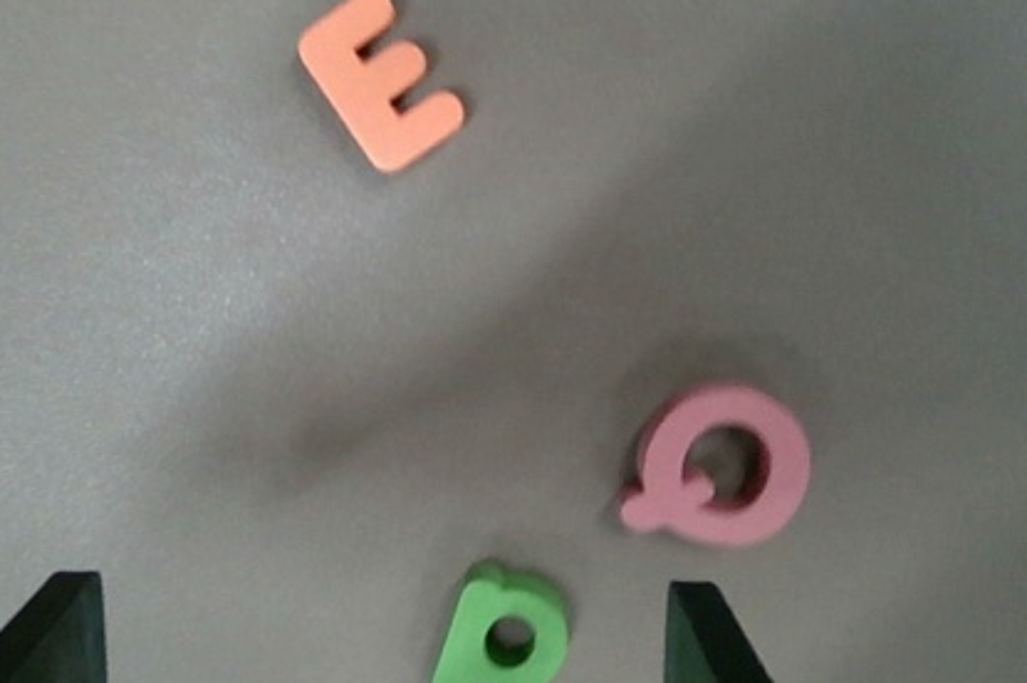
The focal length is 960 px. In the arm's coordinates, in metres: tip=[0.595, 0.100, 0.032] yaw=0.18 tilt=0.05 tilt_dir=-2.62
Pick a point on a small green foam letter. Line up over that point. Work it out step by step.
Small green foam letter: pixel (478, 661)
Going straight down, the gripper lands at: (404, 544)
Gap right in the picture ≈ 0.015 m
Gap up in the picture ≈ -0.023 m
Picture right, in the arm's axes = (cos(yaw), sin(yaw)) = (cos(0.18), sin(0.18)) = (0.984, 0.179)
Picture up, in the arm's axes = (-sin(yaw), cos(yaw)) = (-0.179, 0.984)
Move = gap right × picture right + gap up × picture up = 0.015 × (0.984, 0.179) + (-0.023) × (-0.179, 0.984) = (0.019, -0.020) m
Goal = tip + move = (0.595, 0.100) + (0.019, -0.020) = (0.614, 0.080) m
Length of the move = √(0.019² + (-0.020)²) = 0.028 m
Lined up before the move (within 0.02 m)? 0.028 ≥ 0.02, so no
